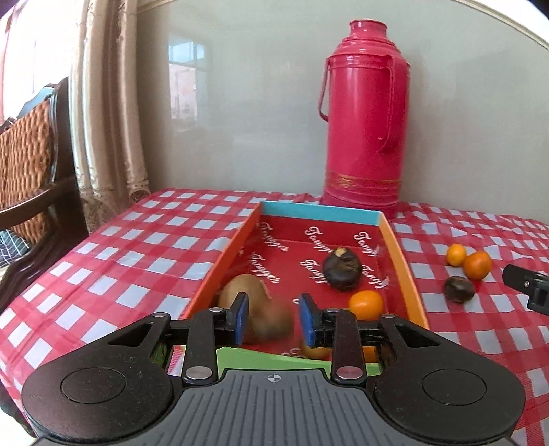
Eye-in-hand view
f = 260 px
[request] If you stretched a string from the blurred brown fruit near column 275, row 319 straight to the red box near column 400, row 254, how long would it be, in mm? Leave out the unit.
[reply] 135
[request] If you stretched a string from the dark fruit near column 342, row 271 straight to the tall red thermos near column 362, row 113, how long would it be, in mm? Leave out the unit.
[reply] 249
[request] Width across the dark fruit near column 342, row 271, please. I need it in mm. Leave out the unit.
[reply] 47
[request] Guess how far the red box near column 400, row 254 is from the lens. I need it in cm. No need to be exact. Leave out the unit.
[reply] 23
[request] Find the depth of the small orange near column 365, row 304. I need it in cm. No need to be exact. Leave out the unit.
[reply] 21
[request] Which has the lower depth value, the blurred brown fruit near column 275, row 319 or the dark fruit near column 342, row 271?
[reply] blurred brown fruit
